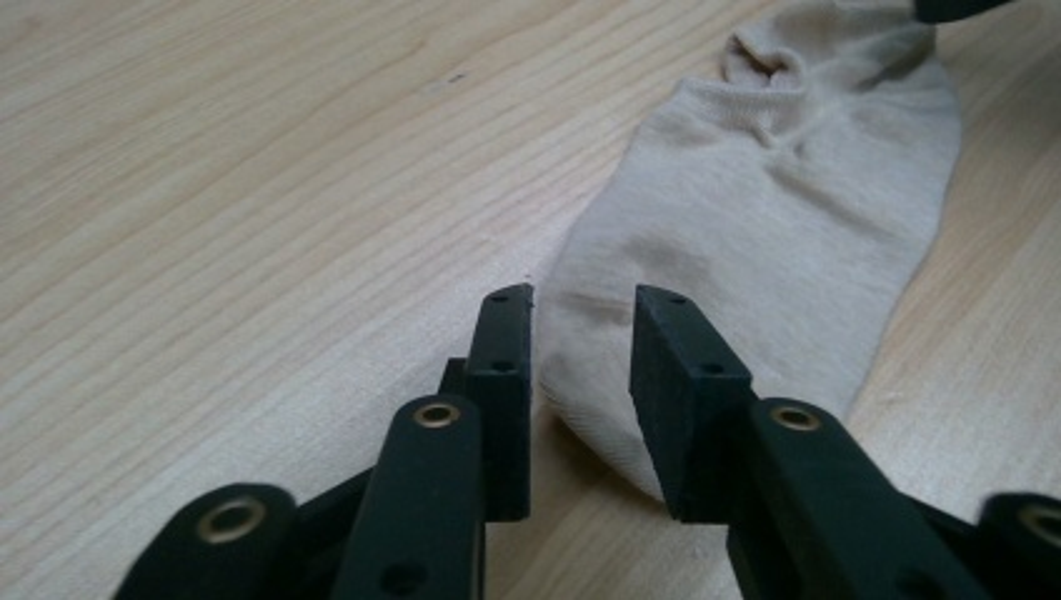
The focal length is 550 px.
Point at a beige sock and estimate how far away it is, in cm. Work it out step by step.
Pixel: (764, 211)
Opposite edges: (629, 152), (884, 320)
Apparent size = √((884 − 629)² + (320 − 152)²) = 305 px
Real size ≈ 8.2 cm
Distance = focal length × real size / apparent size = 550 × 8.2 / 305 = 14.8 cm
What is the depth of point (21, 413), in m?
0.122
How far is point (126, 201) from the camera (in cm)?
15.0
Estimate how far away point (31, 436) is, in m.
0.120
